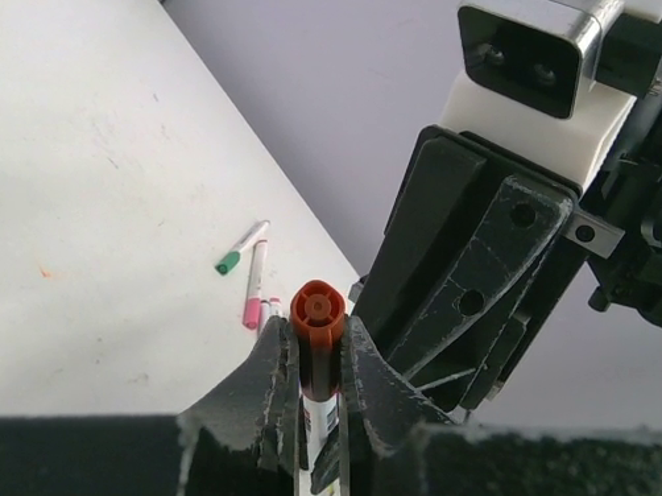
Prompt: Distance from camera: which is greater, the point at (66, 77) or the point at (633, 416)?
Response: Out of the point at (66, 77) and the point at (633, 416), the one further from the camera is the point at (633, 416).

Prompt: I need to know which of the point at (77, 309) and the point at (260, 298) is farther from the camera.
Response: Of the two, the point at (77, 309) and the point at (260, 298), the farther is the point at (260, 298).

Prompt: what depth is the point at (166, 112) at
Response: From where the picture was taken, the point at (166, 112) is about 58 centimeters away.

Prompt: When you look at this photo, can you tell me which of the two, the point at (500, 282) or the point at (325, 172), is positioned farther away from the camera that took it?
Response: Of the two, the point at (500, 282) and the point at (325, 172), the farther is the point at (325, 172).

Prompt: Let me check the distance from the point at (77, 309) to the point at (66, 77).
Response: The vector from the point at (77, 309) to the point at (66, 77) has a length of 25 centimeters.

